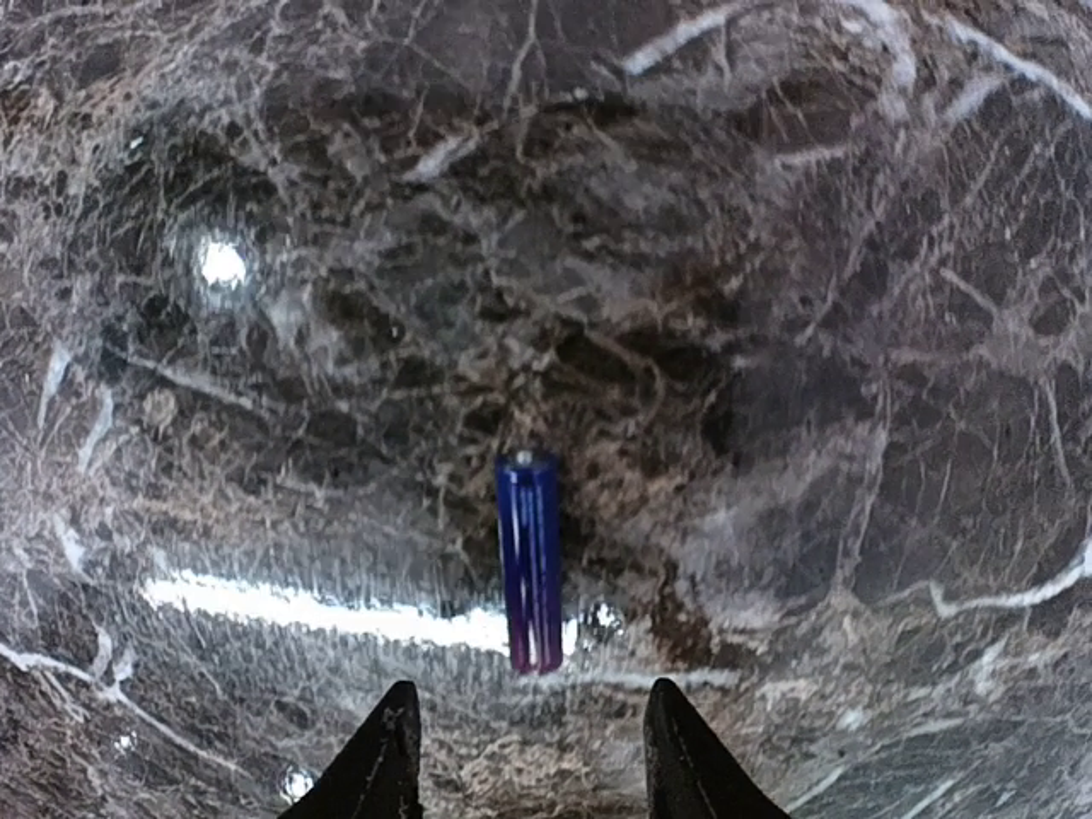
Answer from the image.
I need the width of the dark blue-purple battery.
Maybe 1.0cm.
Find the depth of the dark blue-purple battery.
Roughly 9.4cm from the viewpoint.
